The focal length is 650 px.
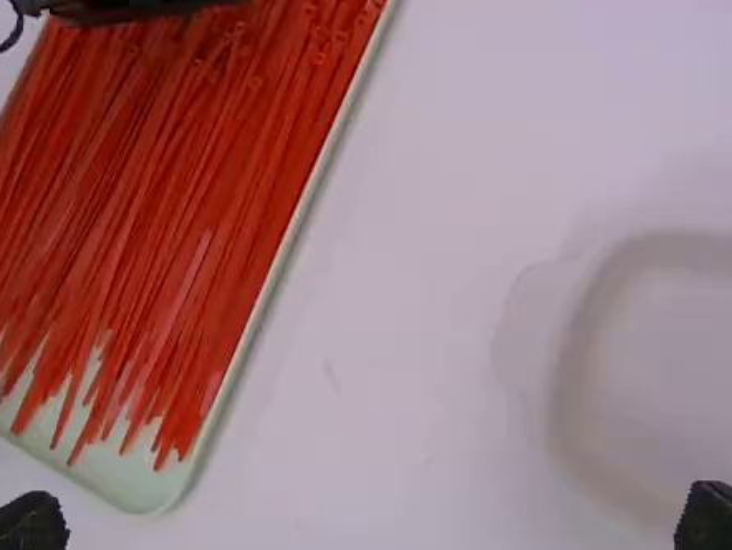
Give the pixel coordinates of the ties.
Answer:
(154, 196)

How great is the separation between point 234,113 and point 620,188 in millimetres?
236

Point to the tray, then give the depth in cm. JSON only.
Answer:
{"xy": [171, 497], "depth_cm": 36.8}

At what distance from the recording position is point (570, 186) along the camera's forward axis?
34.9 centimetres

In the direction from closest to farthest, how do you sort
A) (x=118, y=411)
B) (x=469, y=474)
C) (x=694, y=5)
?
(x=469, y=474), (x=694, y=5), (x=118, y=411)

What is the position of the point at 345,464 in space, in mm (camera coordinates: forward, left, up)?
(348, 11, -102)

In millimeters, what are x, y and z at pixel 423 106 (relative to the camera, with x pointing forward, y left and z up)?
(387, -34, 100)

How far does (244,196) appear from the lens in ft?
1.305

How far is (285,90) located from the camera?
40.6 cm

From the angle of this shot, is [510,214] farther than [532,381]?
Yes

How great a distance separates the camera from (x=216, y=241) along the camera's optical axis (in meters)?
0.397

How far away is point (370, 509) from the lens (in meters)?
0.338

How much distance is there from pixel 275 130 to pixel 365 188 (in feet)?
0.227

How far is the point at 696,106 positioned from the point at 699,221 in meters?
0.085

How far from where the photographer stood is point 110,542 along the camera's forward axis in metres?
0.379

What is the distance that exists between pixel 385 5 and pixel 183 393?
0.263 m

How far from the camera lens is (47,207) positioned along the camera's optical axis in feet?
1.467

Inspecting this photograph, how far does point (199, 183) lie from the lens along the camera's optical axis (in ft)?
1.347

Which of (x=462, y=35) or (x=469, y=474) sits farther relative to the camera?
(x=462, y=35)
